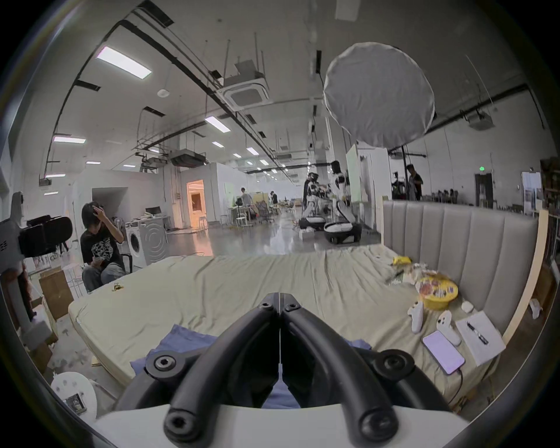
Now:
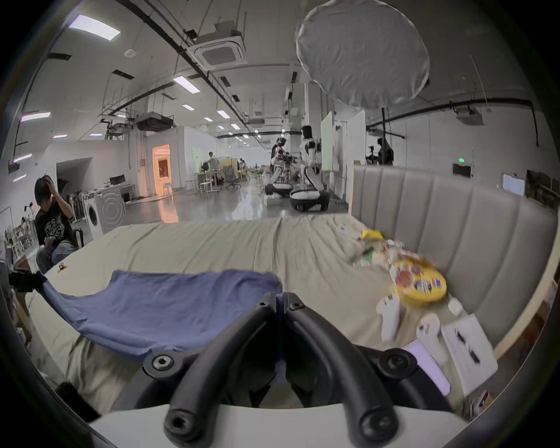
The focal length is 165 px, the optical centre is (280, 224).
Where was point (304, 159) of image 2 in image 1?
[336, 194]
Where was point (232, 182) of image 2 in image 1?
[265, 216]
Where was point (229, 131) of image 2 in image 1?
[257, 167]
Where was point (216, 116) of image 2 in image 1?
[245, 152]
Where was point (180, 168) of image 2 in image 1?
[214, 203]
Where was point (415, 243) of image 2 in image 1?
[435, 263]
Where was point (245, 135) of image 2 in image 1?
[273, 169]
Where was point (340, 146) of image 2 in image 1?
[366, 176]
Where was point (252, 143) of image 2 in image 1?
[280, 177]
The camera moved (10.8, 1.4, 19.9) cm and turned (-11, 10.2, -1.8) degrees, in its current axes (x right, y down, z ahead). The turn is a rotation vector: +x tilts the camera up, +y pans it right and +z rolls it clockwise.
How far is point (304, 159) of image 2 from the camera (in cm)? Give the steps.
In image 1: (336, 194)
Lens distortion: small
Corrected for the turn = (336, 194) rotated by (11, -10.2, 1.8) degrees = (308, 163)
Shift in x = 308 − 304 = 4 px, too small to triangulate
Estimated depth ≈ 267.3 cm
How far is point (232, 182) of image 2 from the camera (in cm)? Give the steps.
In image 1: (265, 216)
Lens distortion: small
Corrected for the turn = (265, 216) rotated by (11, -10.2, 1.8) degrees = (234, 182)
Shift in x = 234 − 232 = 2 px, too small to triangulate
Estimated depth ≈ 615.5 cm
